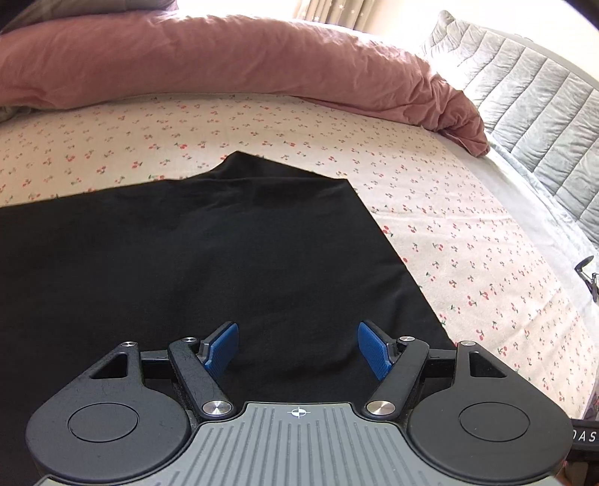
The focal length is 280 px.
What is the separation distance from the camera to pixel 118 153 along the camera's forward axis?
269mm

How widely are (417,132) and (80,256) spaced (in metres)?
0.755

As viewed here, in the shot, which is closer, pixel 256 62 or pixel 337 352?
pixel 337 352

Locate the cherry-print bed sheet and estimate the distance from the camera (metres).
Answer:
[449,209], 0.401 metres

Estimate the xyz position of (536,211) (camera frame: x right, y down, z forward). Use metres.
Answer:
(0.758, -0.150, 0.650)

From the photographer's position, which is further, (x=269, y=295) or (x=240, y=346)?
(x=269, y=295)

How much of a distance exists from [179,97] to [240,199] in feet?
1.107

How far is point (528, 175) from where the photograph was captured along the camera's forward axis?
2.587ft

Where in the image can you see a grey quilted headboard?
(524, 112)

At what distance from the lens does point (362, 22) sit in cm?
171.4

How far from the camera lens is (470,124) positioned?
0.697m

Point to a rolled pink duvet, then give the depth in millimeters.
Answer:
[262, 67], 424 millimeters

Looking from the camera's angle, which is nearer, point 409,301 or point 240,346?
point 240,346

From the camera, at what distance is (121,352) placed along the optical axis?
0.253 ft

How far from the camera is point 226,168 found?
0.266 m

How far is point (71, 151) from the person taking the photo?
9.73 inches

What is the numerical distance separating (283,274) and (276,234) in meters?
0.039

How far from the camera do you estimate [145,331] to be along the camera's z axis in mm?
150

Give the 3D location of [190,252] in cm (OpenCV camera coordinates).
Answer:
(-8.2, -0.4, 19.6)

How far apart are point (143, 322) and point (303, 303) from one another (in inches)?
4.32
